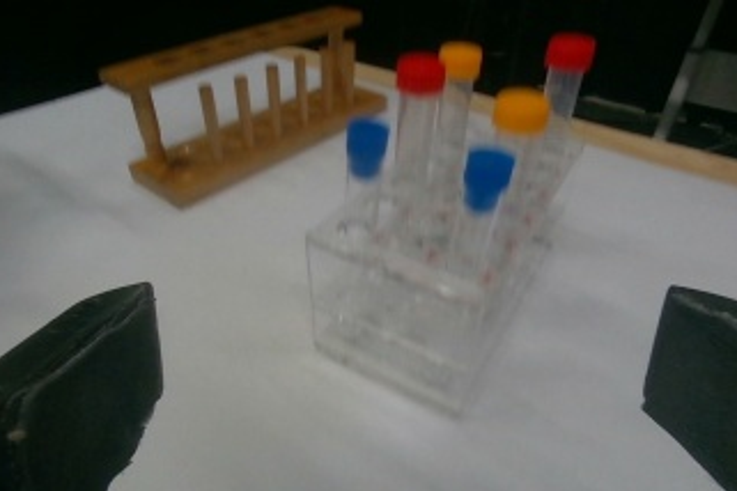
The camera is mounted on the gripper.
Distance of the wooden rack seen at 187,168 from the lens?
37.6 centimeters.
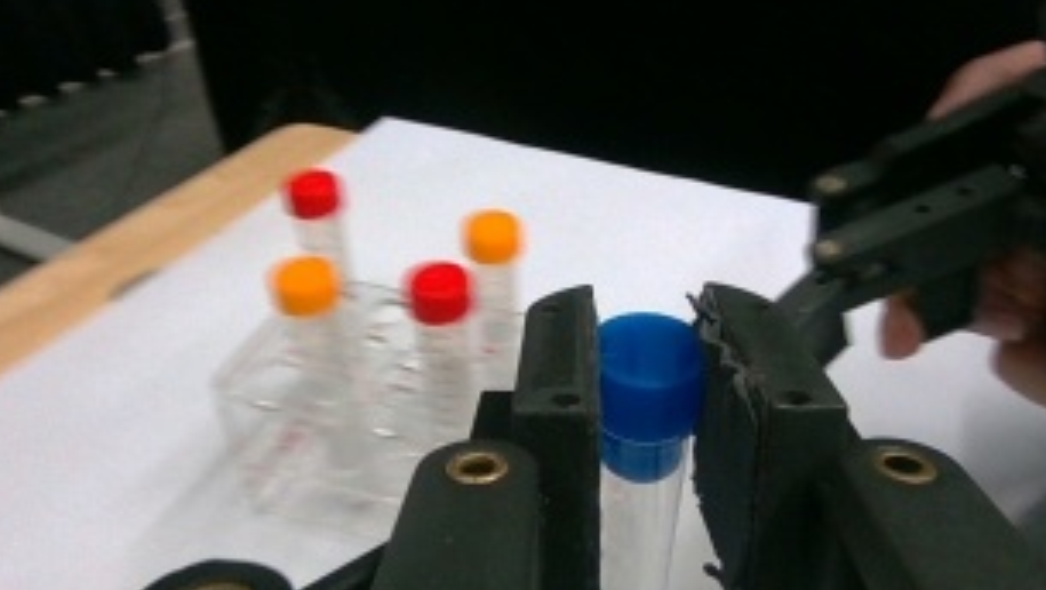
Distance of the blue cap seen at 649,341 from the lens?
8.9 centimeters.
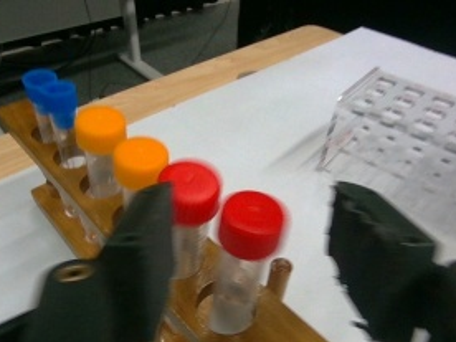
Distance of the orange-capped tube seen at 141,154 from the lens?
13.5 centimeters.
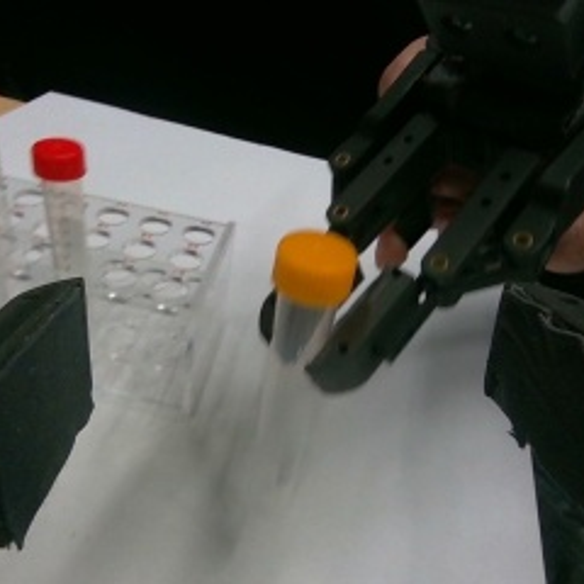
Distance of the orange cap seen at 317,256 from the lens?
13.2 centimeters.
